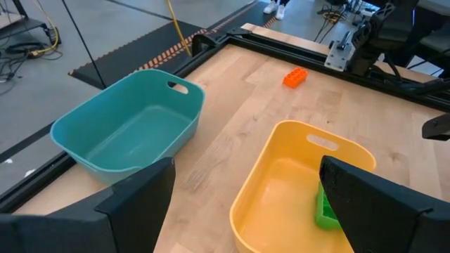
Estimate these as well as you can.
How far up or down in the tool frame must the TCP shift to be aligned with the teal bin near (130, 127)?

Down: 8.3 centimeters.

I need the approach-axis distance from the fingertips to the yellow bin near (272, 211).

16.7 centimeters.

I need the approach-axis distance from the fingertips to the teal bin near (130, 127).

29.1 centimeters.

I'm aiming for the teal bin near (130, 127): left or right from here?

Left.

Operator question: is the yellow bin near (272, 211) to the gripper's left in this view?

Nope.

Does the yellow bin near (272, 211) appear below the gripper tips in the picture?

Yep.

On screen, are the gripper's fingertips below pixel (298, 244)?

Nope.

